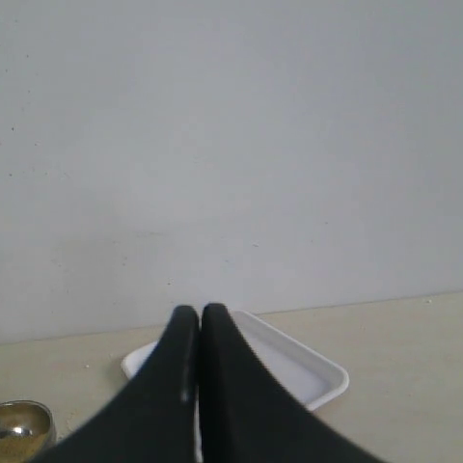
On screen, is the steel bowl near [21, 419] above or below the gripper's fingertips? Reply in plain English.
In the camera image, the steel bowl near [21, 419] is below the gripper's fingertips.
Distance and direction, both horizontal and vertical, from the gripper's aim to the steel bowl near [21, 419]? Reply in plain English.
You'd go 7.1 in to the left and 11.7 in down.
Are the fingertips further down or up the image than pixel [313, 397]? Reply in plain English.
In the image, the fingertips appear further up.
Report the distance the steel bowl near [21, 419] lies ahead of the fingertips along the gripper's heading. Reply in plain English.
Roughly 11.1 in.
